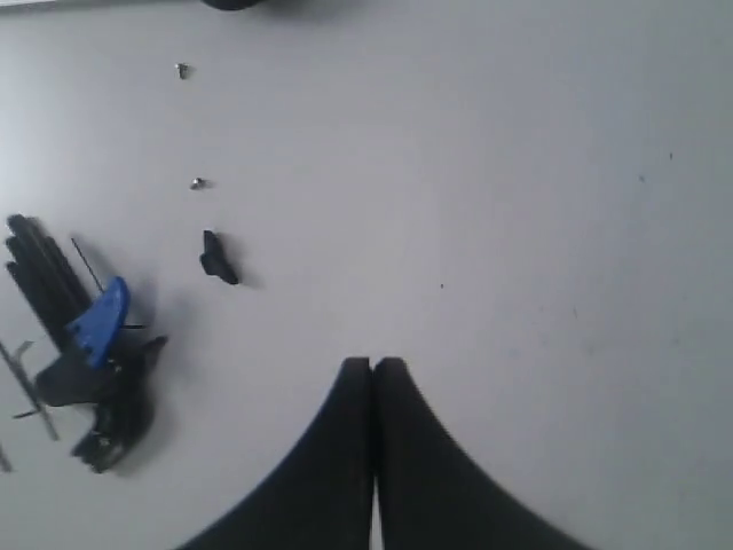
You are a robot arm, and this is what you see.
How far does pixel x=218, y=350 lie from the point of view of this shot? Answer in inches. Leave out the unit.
13.4
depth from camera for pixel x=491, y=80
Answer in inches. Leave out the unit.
11.9
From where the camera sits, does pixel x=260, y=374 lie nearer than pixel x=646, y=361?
No
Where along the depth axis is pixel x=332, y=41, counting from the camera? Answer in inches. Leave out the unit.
13.2
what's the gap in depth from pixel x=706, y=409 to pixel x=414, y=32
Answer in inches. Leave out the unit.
2.5
